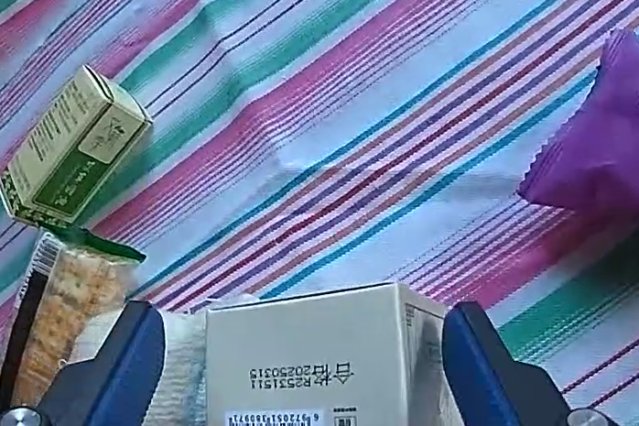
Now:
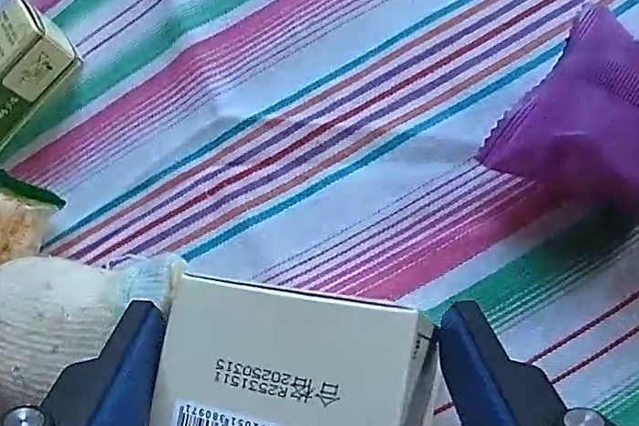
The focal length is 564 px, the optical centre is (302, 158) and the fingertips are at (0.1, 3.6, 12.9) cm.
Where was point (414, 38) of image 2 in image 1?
[456, 80]
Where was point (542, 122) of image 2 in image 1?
[575, 154]
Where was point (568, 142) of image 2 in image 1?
[600, 172]
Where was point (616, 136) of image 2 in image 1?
out of view
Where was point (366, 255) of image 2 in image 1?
[423, 290]
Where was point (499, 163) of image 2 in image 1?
[539, 196]
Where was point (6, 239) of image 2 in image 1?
[93, 293]
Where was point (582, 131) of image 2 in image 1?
[613, 161]
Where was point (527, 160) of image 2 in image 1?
[565, 192]
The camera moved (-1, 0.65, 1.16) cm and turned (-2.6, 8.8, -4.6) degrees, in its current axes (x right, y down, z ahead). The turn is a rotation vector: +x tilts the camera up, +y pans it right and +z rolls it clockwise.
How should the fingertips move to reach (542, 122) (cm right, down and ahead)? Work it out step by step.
Same point in image 1: (575, 154)
Lens distortion: too large to triangulate
Depth ≈ 12.9 cm
Right of the camera ≈ 5.9 cm
Down from the camera ≈ -0.9 cm
From the fingertips = (right, down, depth) - fingertips = (5.9, -0.9, 12.9) - (0.1, 3.6, 12.9) = (5.8, -4.5, 0.0) cm
Between the fingers? no
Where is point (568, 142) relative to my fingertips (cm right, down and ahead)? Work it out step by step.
Same point in image 1: (600, 172)
Lens distortion: too large to triangulate
Depth ≈ 12.1 cm
Right of the camera ≈ 6.2 cm
Down from the camera ≈ -0.4 cm
From the fingertips = (right, down, depth) - fingertips = (6.2, -0.4, 12.1) - (0.1, 3.6, 12.9) = (6.1, -4.0, -0.8) cm
Between the fingers? no
